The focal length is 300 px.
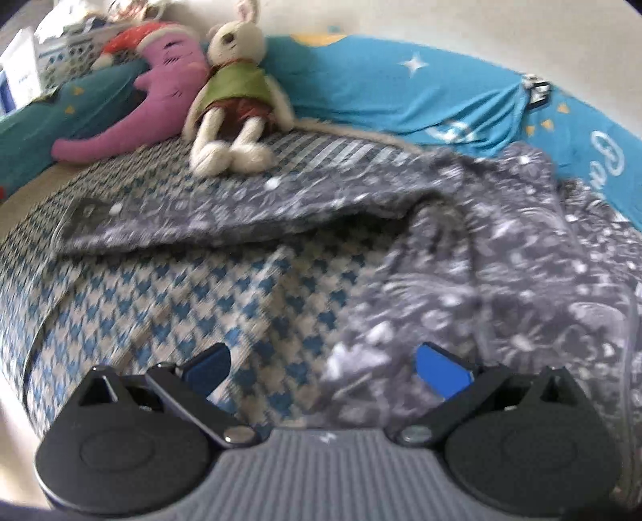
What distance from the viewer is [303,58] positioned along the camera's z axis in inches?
16.42

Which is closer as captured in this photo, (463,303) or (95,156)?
(463,303)

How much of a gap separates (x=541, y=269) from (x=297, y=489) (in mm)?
267

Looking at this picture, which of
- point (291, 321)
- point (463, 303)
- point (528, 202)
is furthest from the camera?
point (528, 202)

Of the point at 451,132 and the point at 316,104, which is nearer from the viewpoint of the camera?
the point at 451,132

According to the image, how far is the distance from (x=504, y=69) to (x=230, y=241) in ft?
1.57

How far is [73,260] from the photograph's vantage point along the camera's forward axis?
0.21m

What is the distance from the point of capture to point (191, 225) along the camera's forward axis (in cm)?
21.5

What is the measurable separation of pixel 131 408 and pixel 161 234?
0.18 meters

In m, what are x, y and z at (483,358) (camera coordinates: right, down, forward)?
(0.087, 0.046, 0.146)

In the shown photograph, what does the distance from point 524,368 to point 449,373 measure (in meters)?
0.08

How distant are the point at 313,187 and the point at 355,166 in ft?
0.18

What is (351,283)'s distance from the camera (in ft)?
0.73

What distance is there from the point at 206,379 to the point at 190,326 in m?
0.09

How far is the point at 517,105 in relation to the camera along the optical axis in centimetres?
33.2

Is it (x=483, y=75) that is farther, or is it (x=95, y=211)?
(x=483, y=75)

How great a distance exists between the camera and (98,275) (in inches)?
7.99

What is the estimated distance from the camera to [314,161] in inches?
14.17

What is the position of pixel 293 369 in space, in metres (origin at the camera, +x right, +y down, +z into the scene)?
(-0.020, 0.055, 0.169)

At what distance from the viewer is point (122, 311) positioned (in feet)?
0.60

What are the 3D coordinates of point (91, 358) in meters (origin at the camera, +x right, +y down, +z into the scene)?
(-0.164, 0.057, 0.154)

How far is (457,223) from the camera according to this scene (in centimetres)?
23.7

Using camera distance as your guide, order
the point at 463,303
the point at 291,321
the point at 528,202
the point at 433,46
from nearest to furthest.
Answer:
1. the point at 463,303
2. the point at 291,321
3. the point at 528,202
4. the point at 433,46
